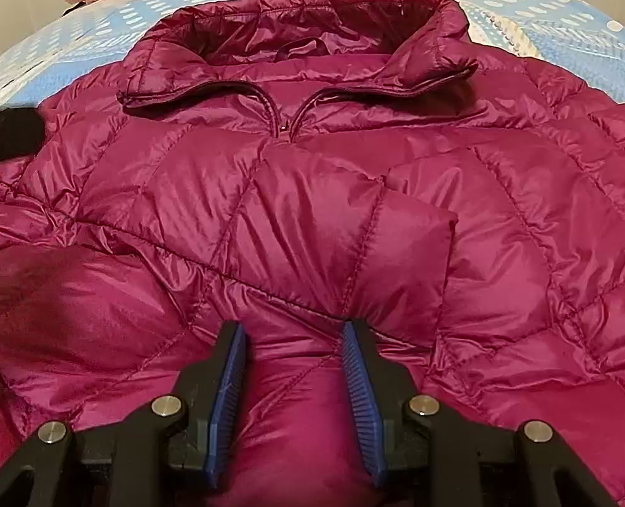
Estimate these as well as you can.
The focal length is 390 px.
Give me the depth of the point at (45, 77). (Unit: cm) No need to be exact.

39 cm

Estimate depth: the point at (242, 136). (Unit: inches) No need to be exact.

6 in

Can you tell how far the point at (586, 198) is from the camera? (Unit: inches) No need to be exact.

5 in

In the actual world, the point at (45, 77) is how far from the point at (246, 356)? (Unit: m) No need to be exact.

0.50 m

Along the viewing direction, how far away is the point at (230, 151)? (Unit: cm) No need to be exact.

15 cm

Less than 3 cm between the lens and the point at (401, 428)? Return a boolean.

false

